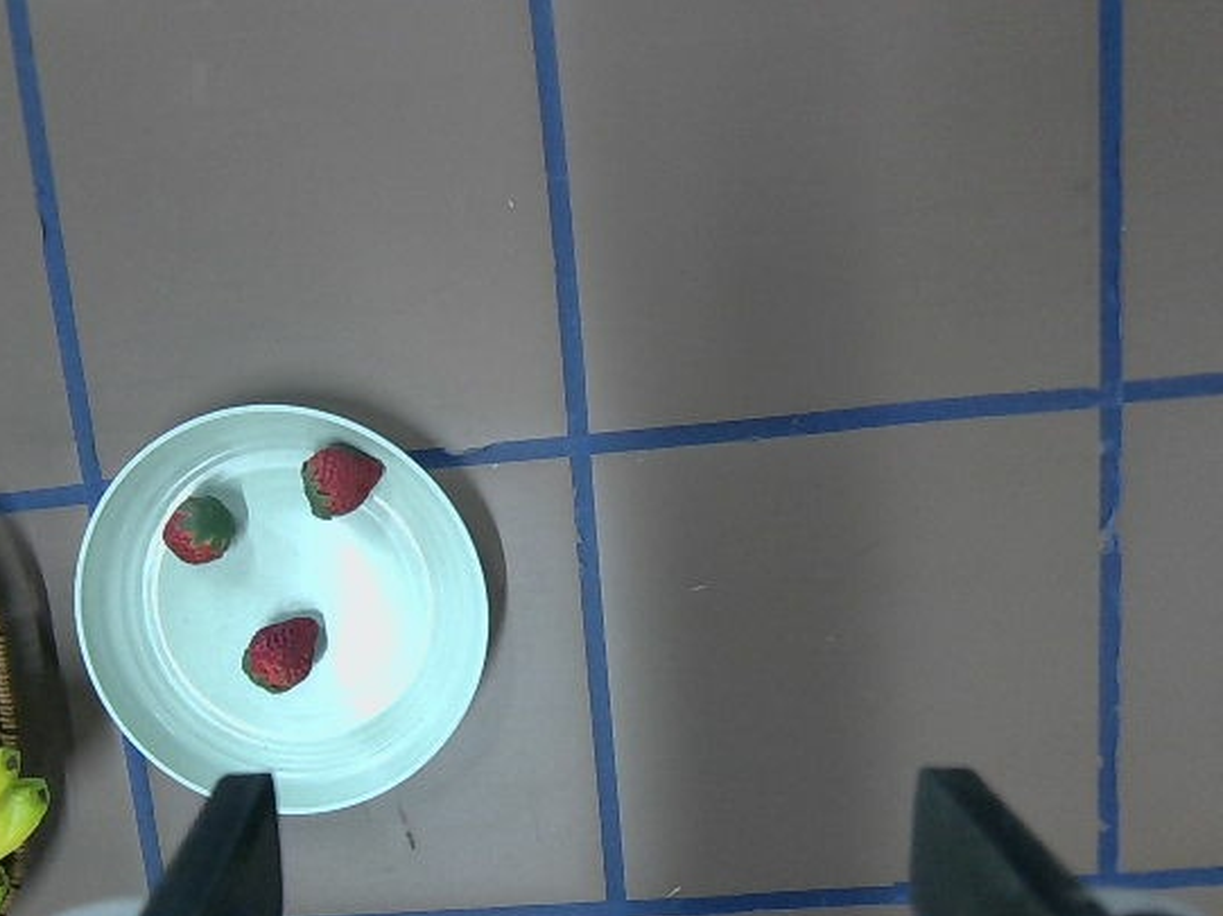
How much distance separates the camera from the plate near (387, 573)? It's about 50.6 centimetres away.
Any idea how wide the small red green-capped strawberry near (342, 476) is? Looks like 3.4 centimetres.
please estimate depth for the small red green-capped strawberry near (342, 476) It's 47.4 centimetres away.
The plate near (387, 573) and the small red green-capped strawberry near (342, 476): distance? 5.7 centimetres or so.
